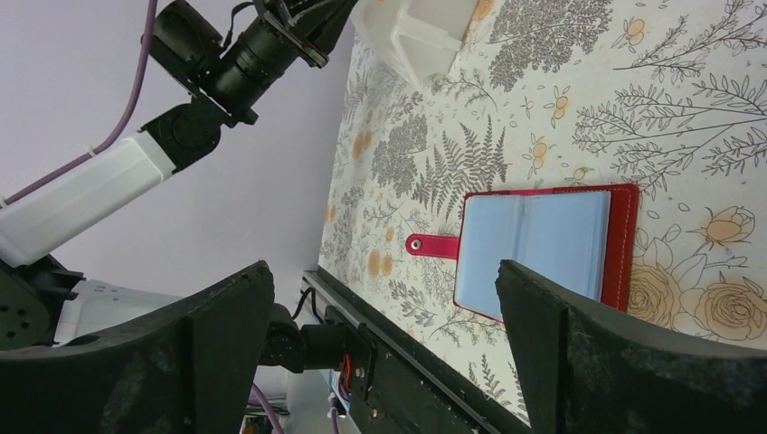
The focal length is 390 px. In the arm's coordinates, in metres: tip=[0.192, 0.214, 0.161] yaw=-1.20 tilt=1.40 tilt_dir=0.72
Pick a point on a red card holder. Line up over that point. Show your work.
Red card holder: pixel (435, 246)
Spot straight below the gripper: (641, 291)
Offset right in the image: about -0.173 m
Offset up in the image: about 0.063 m
Image right, in the arm's axes = (cos(yaw), sin(yaw)) = (cos(-1.20), sin(-1.20)) = (0.362, -0.932)
Image up, in the arm's axes = (-sin(yaw), cos(yaw)) = (0.932, 0.362)
Move = offset right * image right + offset up * image up = -0.173 * (0.362, -0.932) + 0.063 * (0.932, 0.362) = (-0.004, 0.184) m
New position = tip + move = (0.192, 0.214) + (-0.004, 0.184) = (0.188, 0.398) m
Length of the move = sqrt((-0.004)^2 + 0.184^2) = 0.184 m
Lined up before the move (within 0.02 m)? 0.184 >= 0.02, so no
